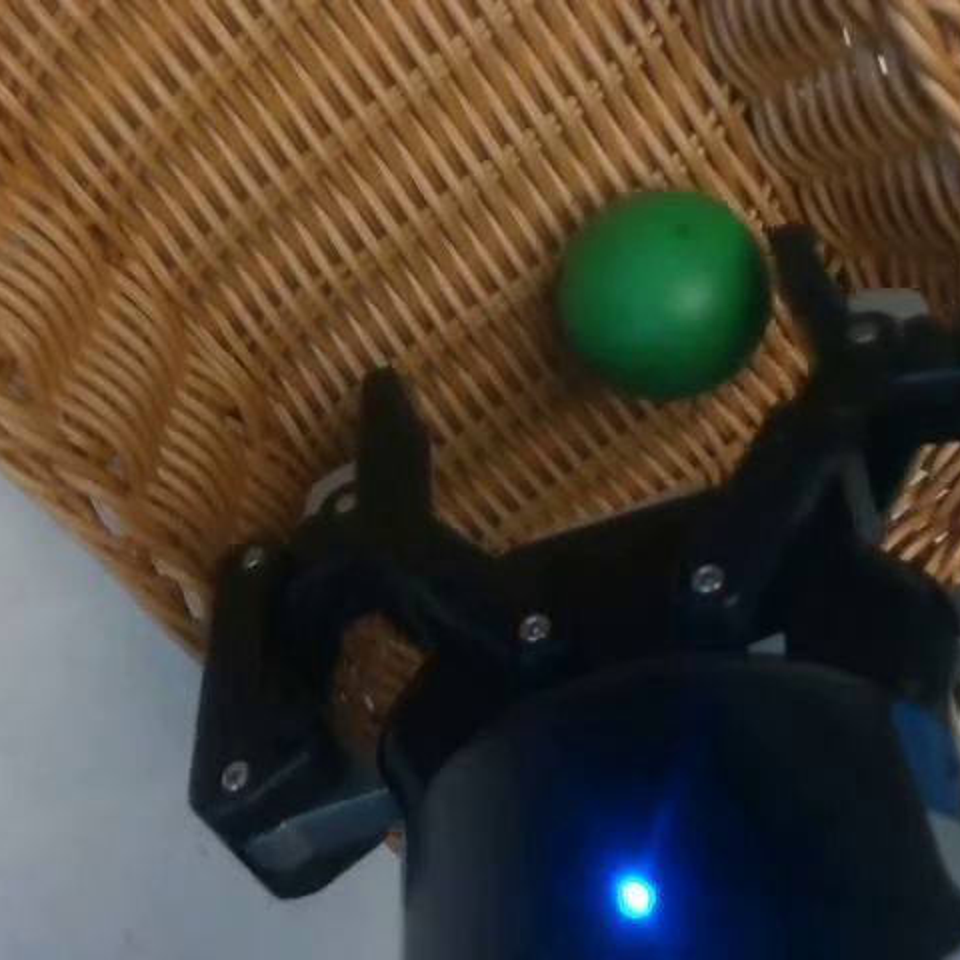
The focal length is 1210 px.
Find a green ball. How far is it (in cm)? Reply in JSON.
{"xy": [665, 295], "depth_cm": 24.5}
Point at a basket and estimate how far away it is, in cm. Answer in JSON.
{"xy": [135, 231], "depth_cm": 26.0}
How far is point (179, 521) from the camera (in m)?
0.250
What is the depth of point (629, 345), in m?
0.251
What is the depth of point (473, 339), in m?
0.283
